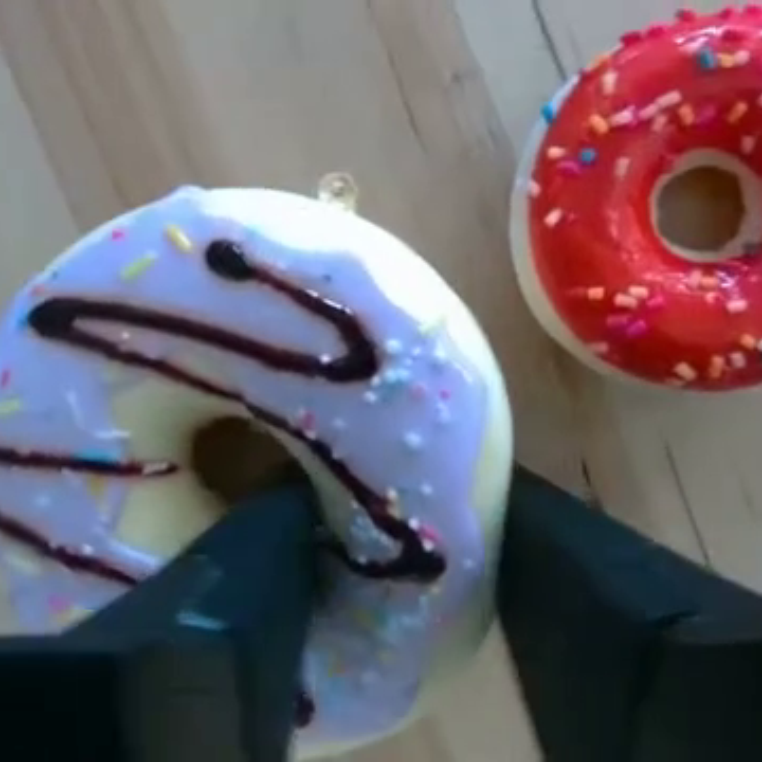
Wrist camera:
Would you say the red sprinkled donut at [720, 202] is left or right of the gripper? Right
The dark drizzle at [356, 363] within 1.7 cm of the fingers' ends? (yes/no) No
